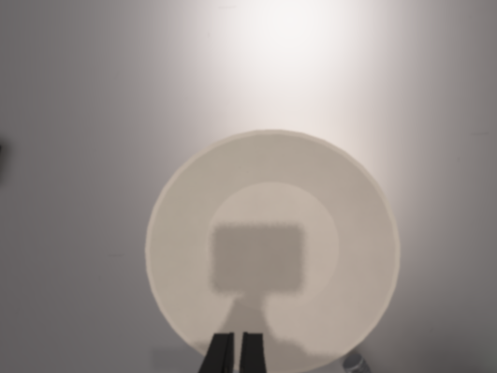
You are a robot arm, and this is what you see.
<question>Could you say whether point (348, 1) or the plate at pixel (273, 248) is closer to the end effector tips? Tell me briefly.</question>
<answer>That would be the plate.</answer>
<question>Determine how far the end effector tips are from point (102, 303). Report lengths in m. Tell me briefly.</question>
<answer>The fingertips are 0.188 metres from point (102, 303).</answer>
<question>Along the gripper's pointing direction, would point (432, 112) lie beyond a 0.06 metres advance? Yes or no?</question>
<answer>yes</answer>
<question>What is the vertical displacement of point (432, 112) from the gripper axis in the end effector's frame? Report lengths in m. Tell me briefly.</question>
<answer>Offset is 0.089 metres up.</answer>
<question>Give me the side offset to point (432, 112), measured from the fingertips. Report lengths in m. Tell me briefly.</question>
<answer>Close to 0.120 metres right.</answer>
